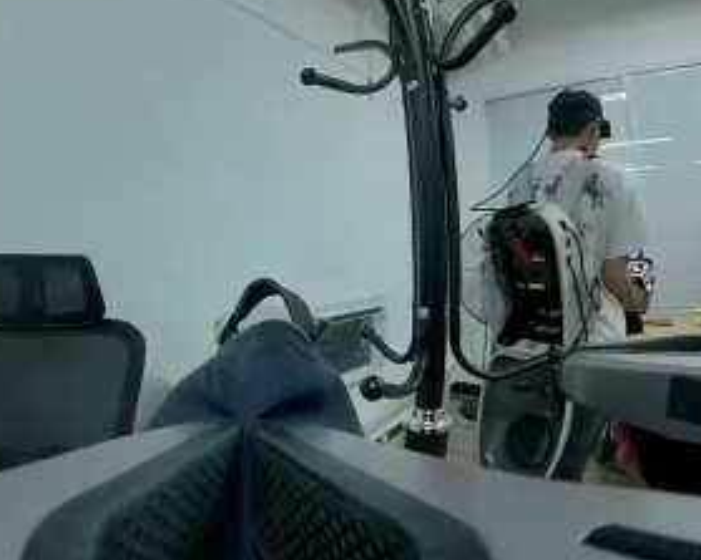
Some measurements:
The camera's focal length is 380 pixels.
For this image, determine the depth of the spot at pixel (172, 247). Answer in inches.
~44.2 inches

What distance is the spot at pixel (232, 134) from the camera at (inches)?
~51.6 inches

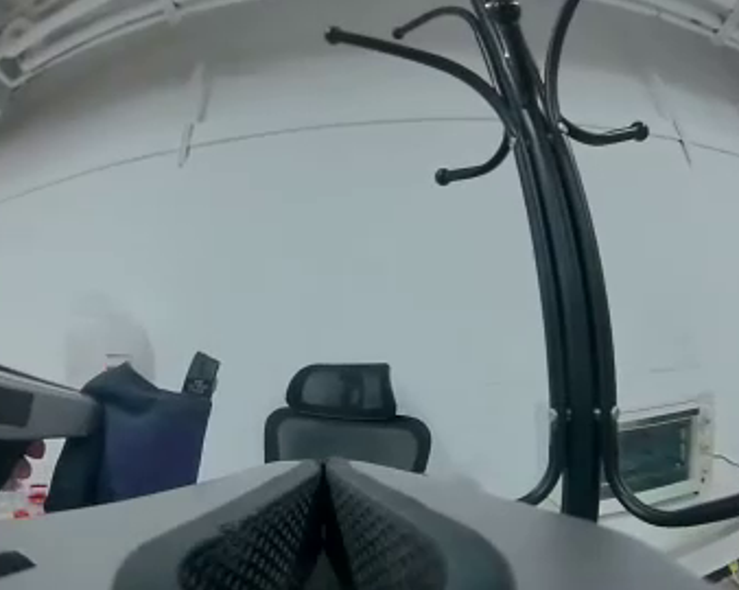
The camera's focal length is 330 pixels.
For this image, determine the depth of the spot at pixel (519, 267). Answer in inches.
~48.7 inches

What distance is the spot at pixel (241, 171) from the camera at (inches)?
~53.1 inches

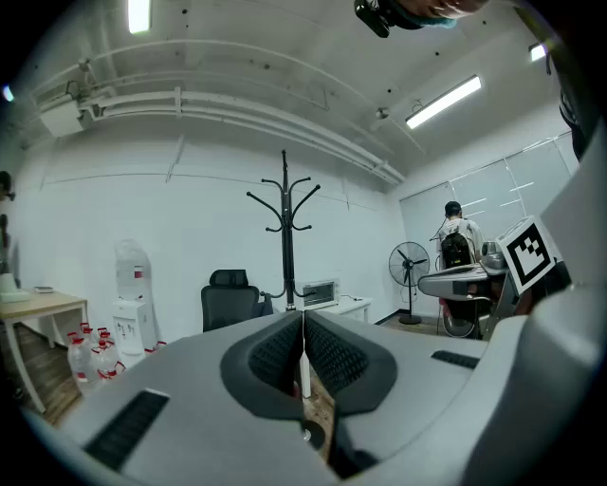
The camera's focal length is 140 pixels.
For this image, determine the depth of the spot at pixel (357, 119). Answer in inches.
~88.2 inches

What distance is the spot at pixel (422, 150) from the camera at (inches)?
~83.5 inches

